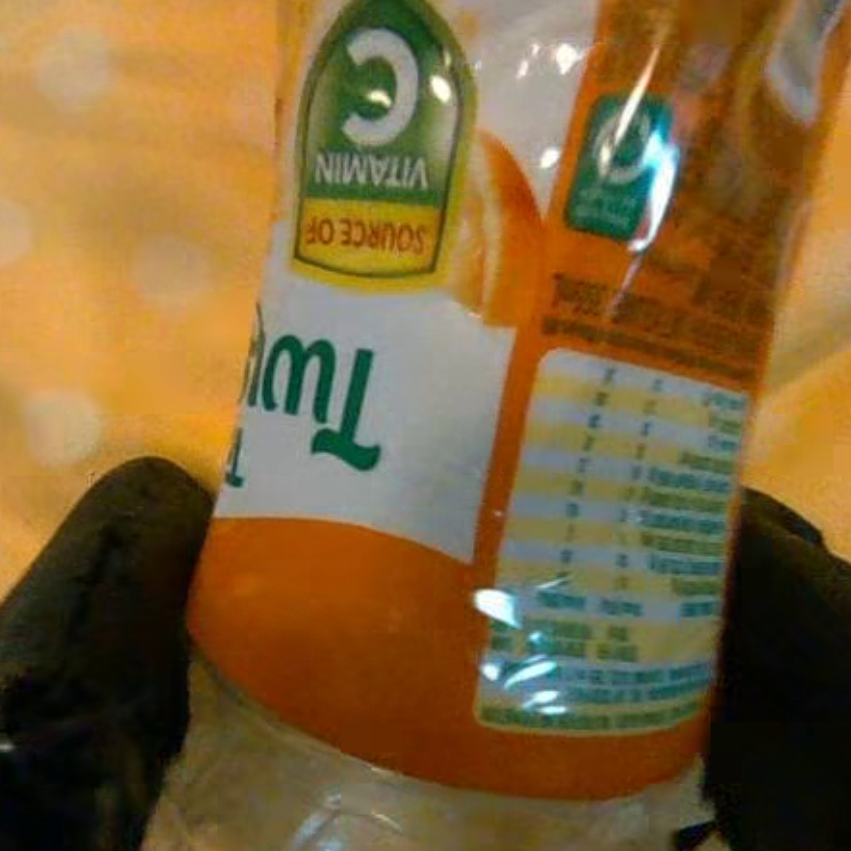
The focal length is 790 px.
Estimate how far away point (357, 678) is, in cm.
6.3
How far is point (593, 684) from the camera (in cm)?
6.3
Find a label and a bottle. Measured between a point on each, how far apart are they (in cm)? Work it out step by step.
Label: pixel (386, 112), depth ≈ 6.3 cm
Bottle: pixel (455, 617), depth ≈ 6.2 cm
Offset across the image ≈ 4.1 cm
Depth offset = 6.3 − 6.2 = 0.1 cm
Distance = √(offset across the image² + depth offset²) = √(4.1² + 0.1²) = 4.1 cm
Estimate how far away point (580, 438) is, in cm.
6.1
